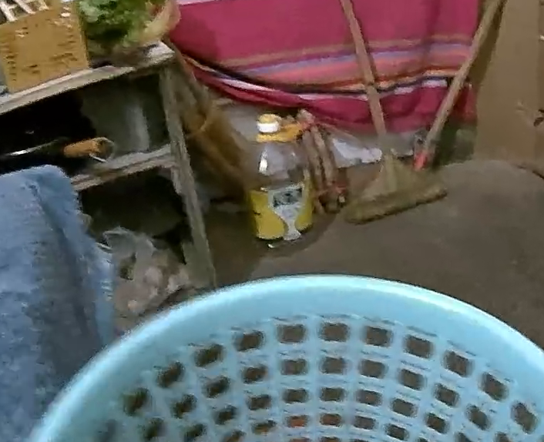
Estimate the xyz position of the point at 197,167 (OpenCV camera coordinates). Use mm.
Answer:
(-185, -138, 1182)

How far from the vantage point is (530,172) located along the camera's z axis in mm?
1487

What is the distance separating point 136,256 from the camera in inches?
39.90

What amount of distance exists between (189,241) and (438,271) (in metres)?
0.579

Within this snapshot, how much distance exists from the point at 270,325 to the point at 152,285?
824 millimetres

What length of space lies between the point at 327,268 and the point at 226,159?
0.360 meters

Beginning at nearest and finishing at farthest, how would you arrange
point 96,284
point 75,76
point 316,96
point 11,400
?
point 11,400
point 96,284
point 75,76
point 316,96

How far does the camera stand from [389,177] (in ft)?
4.315

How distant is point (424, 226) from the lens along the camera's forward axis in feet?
4.050

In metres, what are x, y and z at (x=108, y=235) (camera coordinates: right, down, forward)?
(-0.353, 0.021, 0.988)

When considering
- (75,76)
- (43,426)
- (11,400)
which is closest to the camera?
(43,426)

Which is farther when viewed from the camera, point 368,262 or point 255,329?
point 368,262

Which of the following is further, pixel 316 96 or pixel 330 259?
pixel 316 96

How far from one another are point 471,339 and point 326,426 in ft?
0.395

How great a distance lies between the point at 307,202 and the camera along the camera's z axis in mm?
1145

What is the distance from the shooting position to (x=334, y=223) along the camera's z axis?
1.266m

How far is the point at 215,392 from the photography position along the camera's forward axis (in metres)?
0.252

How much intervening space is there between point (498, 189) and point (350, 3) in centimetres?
72.1

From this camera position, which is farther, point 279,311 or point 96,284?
point 96,284

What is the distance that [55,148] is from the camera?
0.793 meters

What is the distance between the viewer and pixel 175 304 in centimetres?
106.3

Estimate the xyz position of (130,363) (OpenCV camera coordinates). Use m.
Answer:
(-0.067, 0.065, 0.210)

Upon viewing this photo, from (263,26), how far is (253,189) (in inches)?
18.17
